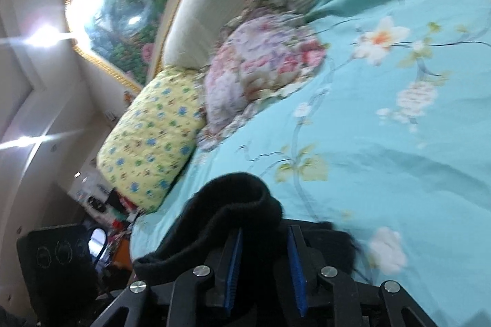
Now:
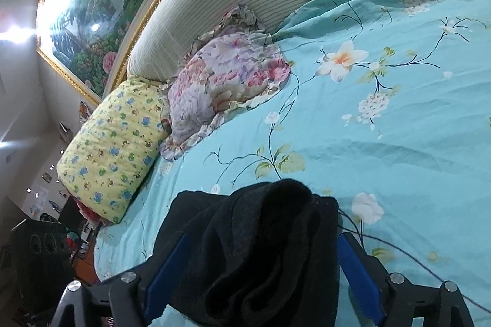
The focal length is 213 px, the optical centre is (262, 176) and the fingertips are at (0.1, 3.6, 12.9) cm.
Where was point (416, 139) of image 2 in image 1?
[469, 154]
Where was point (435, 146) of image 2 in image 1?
out of view
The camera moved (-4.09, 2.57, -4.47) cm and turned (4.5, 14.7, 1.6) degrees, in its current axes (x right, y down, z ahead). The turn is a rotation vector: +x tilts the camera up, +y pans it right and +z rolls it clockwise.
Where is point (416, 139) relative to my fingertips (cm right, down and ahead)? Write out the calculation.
Match in image 1: (469, 154)
Lens distortion: too large to triangulate
Estimated depth ~ 15.5 cm
Right of the camera ~ 14.1 cm
Down from the camera ~ -3.4 cm
From the fingertips = (right, down, depth) - fingertips = (14.1, -3.4, 15.5) - (0.1, 3.6, 12.9) = (14.0, -7.0, 2.6) cm
Would closing now pinch that exact spot? no
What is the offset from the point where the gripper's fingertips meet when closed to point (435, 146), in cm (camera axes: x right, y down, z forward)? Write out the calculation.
Match in image 1: out of view, so can't triangulate
Estimated depth ~ 13.6 cm
Right of the camera ~ 14.8 cm
Down from the camera ~ -2.6 cm
From the fingertips = (right, down, depth) - fingertips = (14.8, -2.6, 13.6) - (0.1, 3.6, 12.9) = (14.7, -6.2, 0.7) cm
Would closing now pinch that exact spot? no
